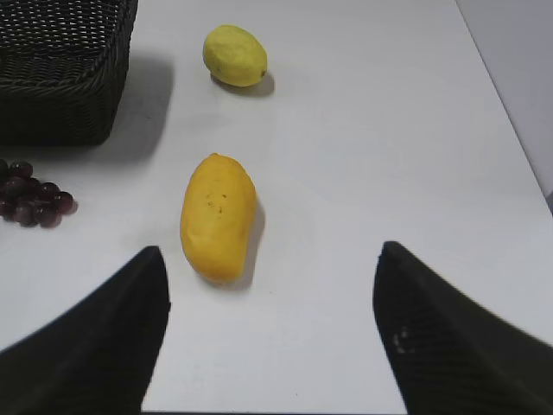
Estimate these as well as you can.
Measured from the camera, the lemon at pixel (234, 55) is 18.3 inches away.
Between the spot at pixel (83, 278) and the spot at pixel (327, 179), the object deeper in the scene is the spot at pixel (327, 179).
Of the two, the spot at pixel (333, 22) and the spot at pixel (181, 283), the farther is the spot at pixel (333, 22).
